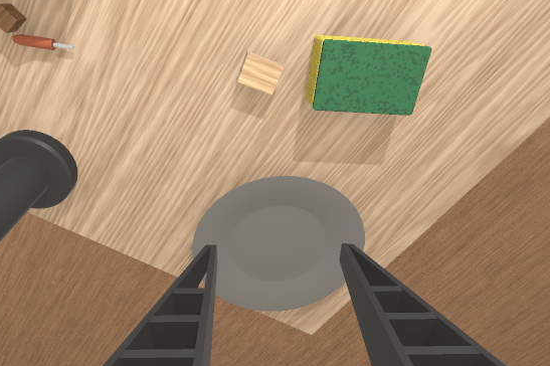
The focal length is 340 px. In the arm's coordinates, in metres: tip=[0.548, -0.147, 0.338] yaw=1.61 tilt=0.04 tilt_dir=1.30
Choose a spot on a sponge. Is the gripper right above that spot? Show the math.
Sponge: at (365, 74)
Spot straight below the gripper: (241, 63)
Error right in the picture ≈ 0.113 m
Error up in the picture ≈ -0.004 m
Picture right, in the arm's axes = (cos(yaw), sin(yaw)) = (cos(1.61), sin(1.61)) = (-0.039, 0.999)
Picture up, in the arm's axes = (-sin(yaw), cos(yaw)) = (-0.999, -0.039)
Move = error right · picture right + error up · picture up = 0.113 · (-0.039, 0.999) + (-0.004) · (-0.999, -0.039) = (0.000, 0.113) m
Goal = tip + move = (0.548, -0.147) + (0.000, 0.113) = (0.548, -0.034) m
Distance to move = √(0.000² + 0.113²) = 0.113 m
Lined up (within 0.02 m)? 0.113 ≥ 0.02, so no
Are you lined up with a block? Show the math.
Block: at (259, 72)
Spot straight below the gripper: (241, 63)
Error right in the picture ≈ 0.018 m
Error up in the picture ≈ -0.006 m
Picture right, in the arm's axes = (cos(yaw), sin(yaw)) = (cos(1.61), sin(1.61)) = (-0.039, 0.999)
Picture up, in the arm's axes = (-sin(yaw), cos(yaw)) = (-0.999, -0.039)
Move = error right · picture right + error up · picture up = 0.018 · (-0.039, 0.999) + (-0.006) · (-0.999, -0.039) = (0.005, 0.018) m
Goal = tip + move = (0.548, -0.147) + (0.005, 0.018) = (0.553, -0.129) m
Distance to move = √(0.005² + 0.018²) = 0.019 m
Lined up (within 0.02 m)? 0.019 < 0.02, so yes
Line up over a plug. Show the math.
Plug: at (39, 42)
Spot straight below the gripper: (241, 63)
Error right in the picture ≈ -0.187 m
Error up in the picture ≈ 0.023 m
Picture right, in the arm's axes = (cos(yaw), sin(yaw)) = (cos(1.61), sin(1.61)) = (-0.039, 0.999)
Picture up, in the arm's axes = (-sin(yaw), cos(yaw)) = (-0.999, -0.039)
Move = error right · picture right + error up · picture up = -0.187 · (-0.039, 0.999) + 0.023 · (-0.999, -0.039) = (-0.016, -0.188) m
Goal = tip + move = (0.548, -0.147) + (-0.016, -0.188) = (0.532, -0.335) m
Distance to move = √((-0.016)² + (-0.188)²) = 0.189 m
Already lined up (within 0.02 m)? 0.189 ≥ 0.02, so no
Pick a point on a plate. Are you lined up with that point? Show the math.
Plate: at (279, 241)
Spot straight below the gripper: (241, 63)
Error right in the picture ≈ 0.047 m
Error up in the picture ≈ -0.227 m
Picture right, in the arm's axes = (cos(yaw), sin(yaw)) = (cos(1.61), sin(1.61)) = (-0.039, 0.999)
Picture up, in the arm's axes = (-sin(yaw), cos(yaw)) = (-0.999, -0.039)
Move = error right · picture right + error up · picture up = 0.047 · (-0.039, 0.999) + (-0.227) · (-0.999, -0.039) = (0.225, 0.056) m
Goal = tip + move = (0.548, -0.147) + (0.225, 0.056) = (0.773, -0.091) m
Distance to move = √(0.225² + 0.056²) = 0.232 m
Lined up (within 0.02 m)? 0.232 ≥ 0.02, so no
